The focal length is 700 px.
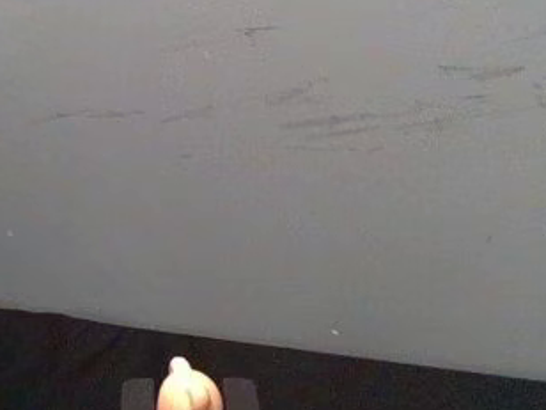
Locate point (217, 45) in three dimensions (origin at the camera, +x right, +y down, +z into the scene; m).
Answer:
(-0.035, -0.098, 0.428)

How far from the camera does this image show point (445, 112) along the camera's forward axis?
392 millimetres

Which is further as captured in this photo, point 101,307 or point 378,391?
point 101,307

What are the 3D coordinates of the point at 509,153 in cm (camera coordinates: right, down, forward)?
(12.1, -2.7, 38.8)

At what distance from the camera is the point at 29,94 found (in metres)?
0.51

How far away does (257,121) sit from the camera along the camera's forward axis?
44.0 centimetres

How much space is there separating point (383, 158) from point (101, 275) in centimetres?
26.0

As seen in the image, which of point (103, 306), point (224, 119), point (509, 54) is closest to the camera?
point (509, 54)

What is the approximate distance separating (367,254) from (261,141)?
3.79 inches

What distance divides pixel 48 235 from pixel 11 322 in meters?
0.09

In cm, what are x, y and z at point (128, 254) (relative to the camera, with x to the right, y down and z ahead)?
(-11.3, 3.9, 53.5)

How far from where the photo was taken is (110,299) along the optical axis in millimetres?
563

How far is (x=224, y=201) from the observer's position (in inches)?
18.75

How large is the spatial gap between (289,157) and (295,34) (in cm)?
7.7

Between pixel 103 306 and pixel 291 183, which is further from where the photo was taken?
pixel 103 306

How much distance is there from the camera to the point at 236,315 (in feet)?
1.69

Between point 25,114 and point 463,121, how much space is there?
31.8cm

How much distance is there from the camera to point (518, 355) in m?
0.44

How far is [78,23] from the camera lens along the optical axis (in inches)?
18.18

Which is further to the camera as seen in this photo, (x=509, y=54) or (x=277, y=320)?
(x=277, y=320)

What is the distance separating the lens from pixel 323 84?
16.22 inches

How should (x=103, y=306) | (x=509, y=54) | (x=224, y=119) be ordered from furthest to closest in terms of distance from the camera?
(x=103, y=306) → (x=224, y=119) → (x=509, y=54)

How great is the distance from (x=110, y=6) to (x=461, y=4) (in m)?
0.22
